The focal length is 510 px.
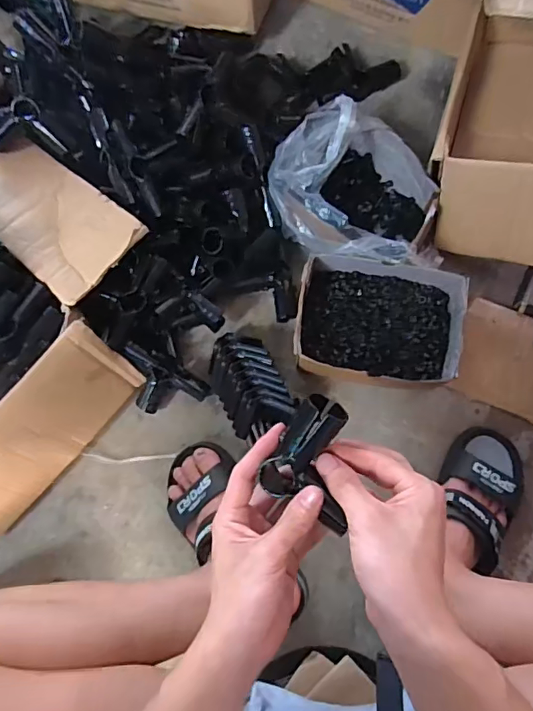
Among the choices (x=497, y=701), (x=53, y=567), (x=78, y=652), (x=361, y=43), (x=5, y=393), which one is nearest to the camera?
(x=497, y=701)

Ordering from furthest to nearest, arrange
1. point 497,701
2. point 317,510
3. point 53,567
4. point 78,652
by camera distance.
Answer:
point 53,567
point 78,652
point 317,510
point 497,701

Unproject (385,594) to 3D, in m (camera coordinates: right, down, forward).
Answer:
(0.074, 0.149, 0.308)

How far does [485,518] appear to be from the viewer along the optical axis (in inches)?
23.54

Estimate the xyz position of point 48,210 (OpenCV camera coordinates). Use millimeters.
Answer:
(-275, -182, 664)

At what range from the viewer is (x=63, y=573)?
2.216 ft

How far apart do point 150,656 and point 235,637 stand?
7.66 inches

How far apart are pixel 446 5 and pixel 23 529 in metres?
0.96

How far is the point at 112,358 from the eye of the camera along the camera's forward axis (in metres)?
0.67

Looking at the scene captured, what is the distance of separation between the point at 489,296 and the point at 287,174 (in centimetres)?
34.3

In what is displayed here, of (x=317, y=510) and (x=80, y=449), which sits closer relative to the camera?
(x=317, y=510)

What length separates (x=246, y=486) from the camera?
1.269ft

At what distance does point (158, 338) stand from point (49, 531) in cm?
29.5

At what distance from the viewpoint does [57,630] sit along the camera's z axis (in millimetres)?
455

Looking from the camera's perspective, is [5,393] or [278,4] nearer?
[5,393]

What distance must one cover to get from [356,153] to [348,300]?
232 millimetres

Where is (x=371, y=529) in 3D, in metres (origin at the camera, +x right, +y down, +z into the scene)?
(0.069, 0.114, 0.325)

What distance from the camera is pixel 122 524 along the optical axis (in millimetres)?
692

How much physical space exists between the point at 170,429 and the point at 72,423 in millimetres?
131

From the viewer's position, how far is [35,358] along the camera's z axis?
616 mm

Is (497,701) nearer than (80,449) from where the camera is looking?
Yes

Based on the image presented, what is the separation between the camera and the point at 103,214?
2.153ft

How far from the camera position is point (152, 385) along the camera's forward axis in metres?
0.70
